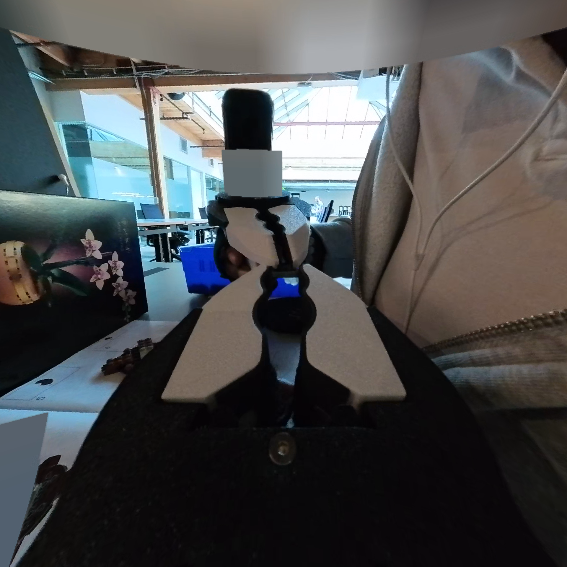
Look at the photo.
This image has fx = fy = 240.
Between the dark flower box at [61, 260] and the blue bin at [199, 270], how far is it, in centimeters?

24.1 centimeters.

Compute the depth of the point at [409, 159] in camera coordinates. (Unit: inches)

6.9 inches.

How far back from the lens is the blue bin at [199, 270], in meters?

0.501 meters.

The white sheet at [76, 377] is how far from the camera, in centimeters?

25.3 centimeters.

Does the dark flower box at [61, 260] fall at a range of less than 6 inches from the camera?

No.

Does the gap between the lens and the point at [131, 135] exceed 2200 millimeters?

Yes.

